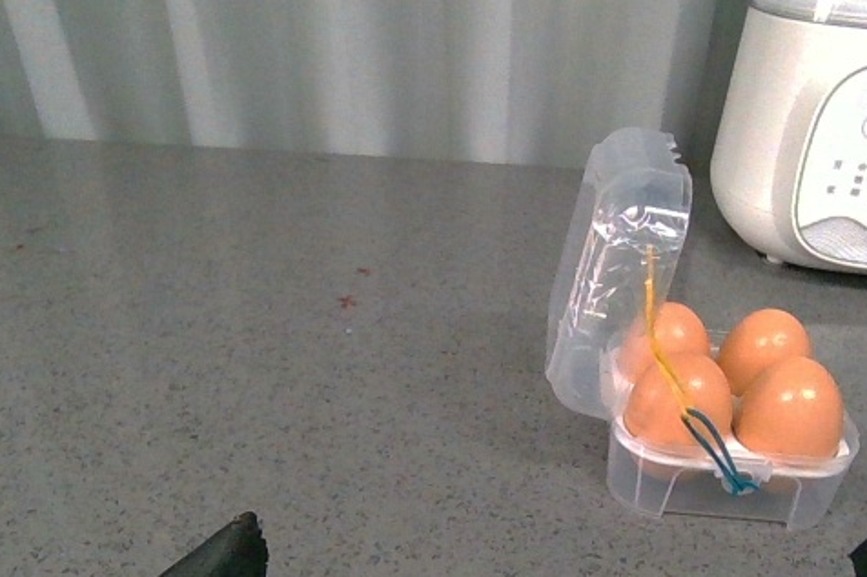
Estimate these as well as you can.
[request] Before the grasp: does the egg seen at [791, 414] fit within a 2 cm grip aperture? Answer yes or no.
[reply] no
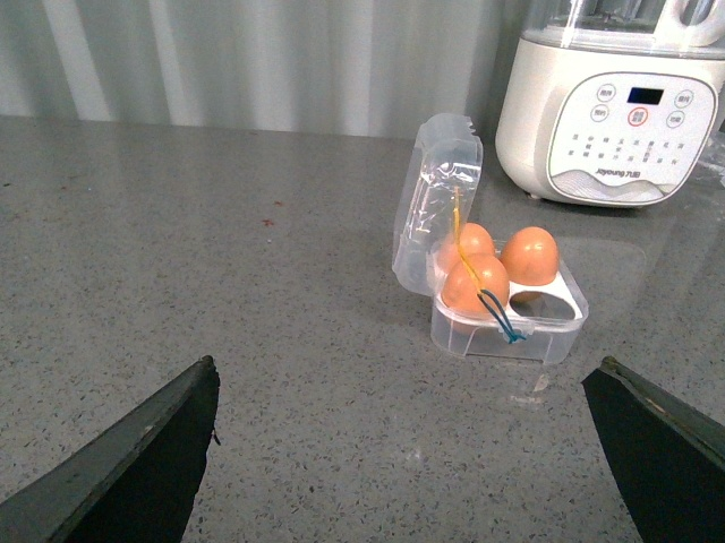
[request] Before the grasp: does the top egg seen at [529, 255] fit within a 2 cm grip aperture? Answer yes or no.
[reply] no
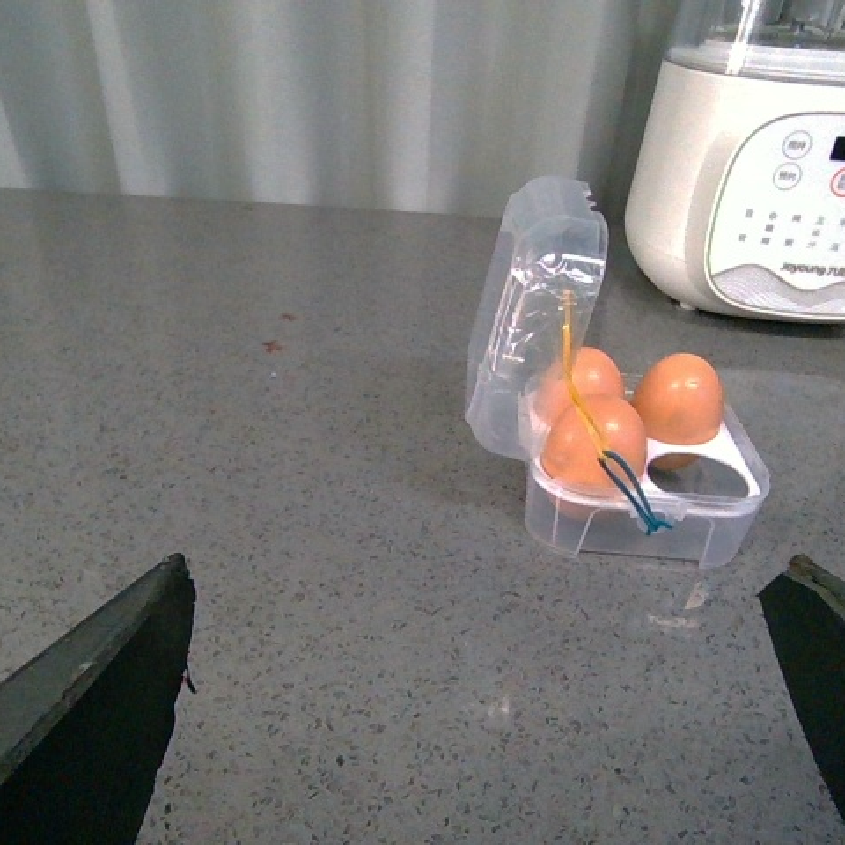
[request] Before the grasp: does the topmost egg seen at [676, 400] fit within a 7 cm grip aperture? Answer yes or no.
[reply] yes
